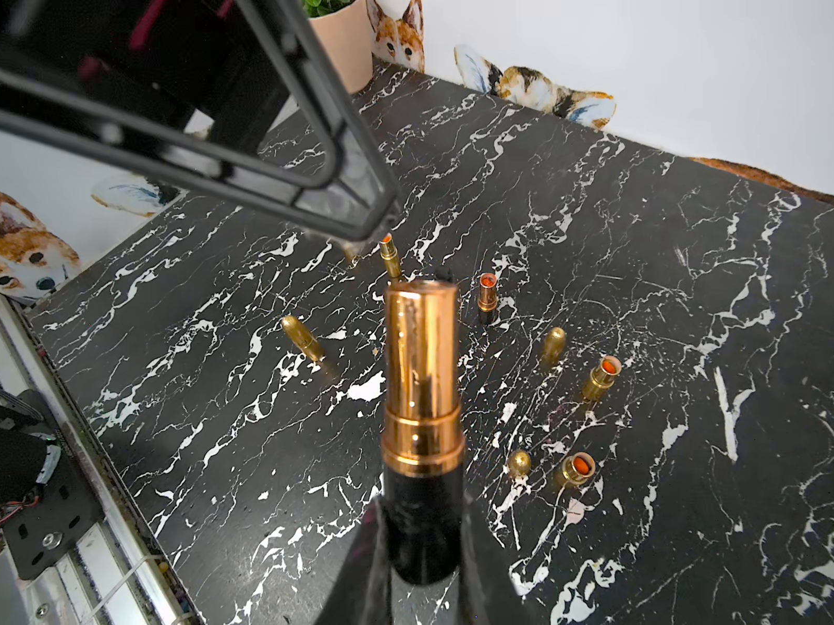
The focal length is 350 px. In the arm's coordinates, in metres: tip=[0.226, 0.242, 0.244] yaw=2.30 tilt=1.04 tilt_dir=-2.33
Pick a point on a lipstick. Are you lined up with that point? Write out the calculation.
Lipstick: pixel (424, 379)
Spot straight below the gripper: (431, 515)
Gap right in the image ≈ 0.003 m
Gap up in the image ≈ 0.019 m
Image right, in the arm's axes = (cos(yaw), sin(yaw)) = (cos(2.30), sin(2.30)) = (-0.666, 0.746)
Image up, in the arm's axes = (-sin(yaw), cos(yaw)) = (-0.746, -0.666)
Move = gap right · image right + gap up · image up = 0.003 · (-0.666, 0.746) + 0.019 · (-0.746, -0.666) = (-0.016, -0.010) m
Goal = tip + move = (0.226, 0.242) + (-0.016, -0.010) = (0.210, 0.232) m
Distance to move = √((-0.016)² + (-0.010)²) = 0.019 m
Lined up (within 0.02 m)? 0.019 < 0.02, so yes
